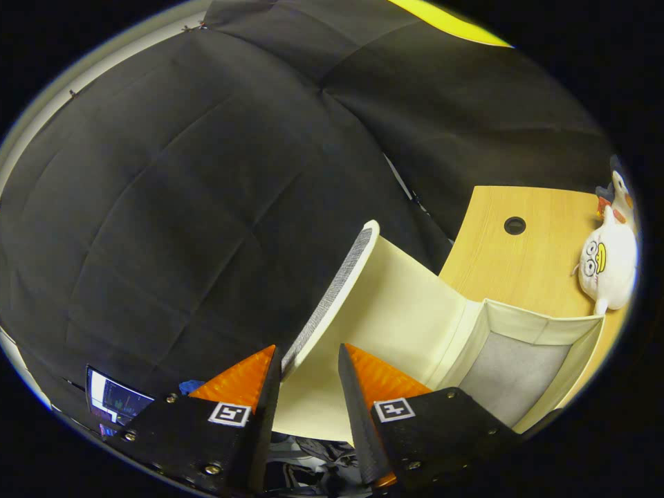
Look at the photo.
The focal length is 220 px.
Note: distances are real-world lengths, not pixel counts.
The distance of the point at [341, 177] from the point at [327, 115] is about twenty-five centimetres.
The point at [341, 177] sits sixty-eight centimetres from the camera.
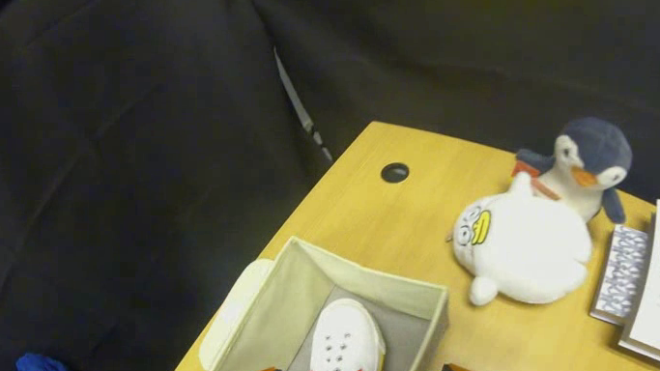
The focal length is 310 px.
The distance of the point at [196, 356] from the point at [603, 339] is about sixty-seven centimetres.
The point at [196, 356] sits forty-four centimetres from the camera.
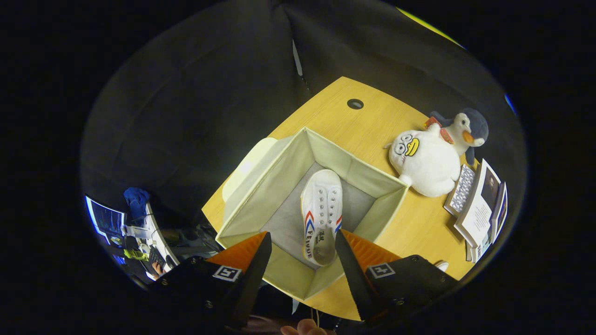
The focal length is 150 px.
The distance of the tabletop @ [335, 107] from the open storage box @ [260, 195] is about forty-one centimetres.
The open storage box @ [260, 195] sits twenty-four centimetres from the camera.
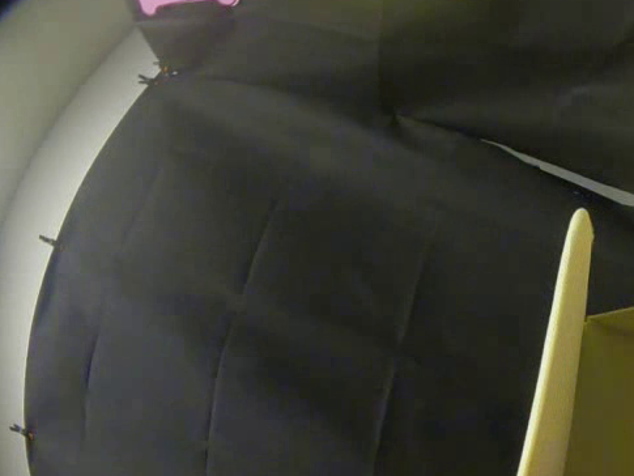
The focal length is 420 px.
The distance of the point at [451, 33] from the point at [215, 270] is about sixty-seven centimetres.
The point at [628, 168] sits seventy-one centimetres from the camera.
